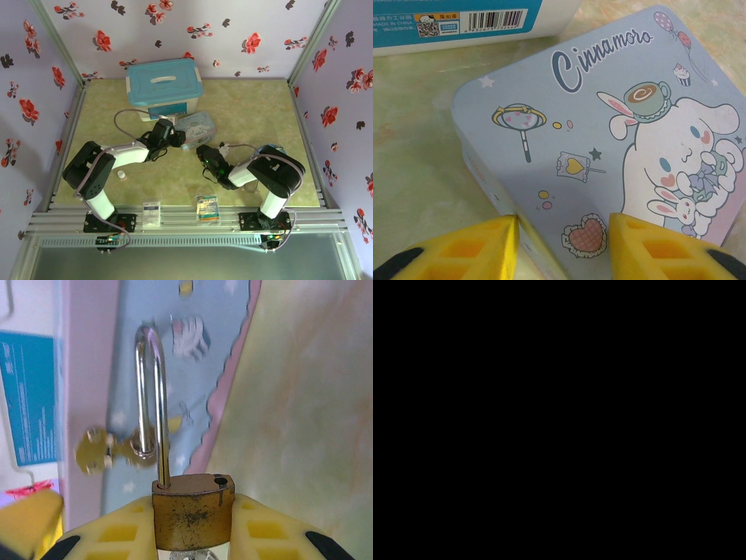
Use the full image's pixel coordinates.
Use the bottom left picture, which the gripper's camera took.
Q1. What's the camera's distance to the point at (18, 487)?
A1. That's 31.2 centimeters.

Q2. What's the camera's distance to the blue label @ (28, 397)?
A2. That's 24.0 centimeters.

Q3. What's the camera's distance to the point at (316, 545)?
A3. That's 5.7 centimeters.

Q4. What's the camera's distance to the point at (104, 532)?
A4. That's 6.7 centimeters.

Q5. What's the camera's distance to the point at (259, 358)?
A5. That's 9.9 centimeters.

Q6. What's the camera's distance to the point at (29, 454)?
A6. That's 28.7 centimeters.

